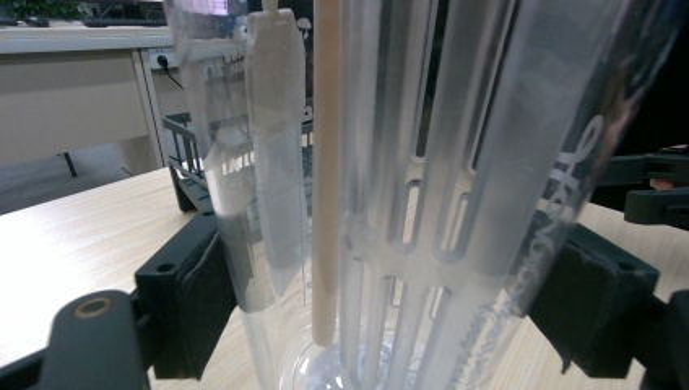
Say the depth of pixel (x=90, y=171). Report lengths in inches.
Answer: 75.7 inches from the camera.
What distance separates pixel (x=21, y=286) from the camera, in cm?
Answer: Roughly 27.1 centimeters from the viewpoint.
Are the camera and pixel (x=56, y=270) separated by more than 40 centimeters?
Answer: Nope
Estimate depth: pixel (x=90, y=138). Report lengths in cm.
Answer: 140.3 centimeters.
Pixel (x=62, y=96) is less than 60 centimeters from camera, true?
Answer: Nope
